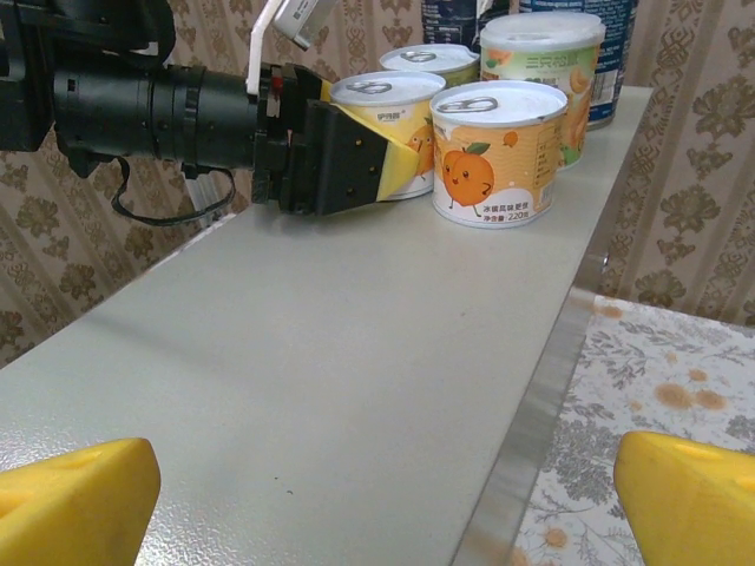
Confirm or deny: the fruit-printed can at x=497, y=126 is wider than 4 centimeters.

Yep.

Depth of the fruit-printed can at x=497, y=126 from the viewer? I need it in cm. No need to be exact.

23

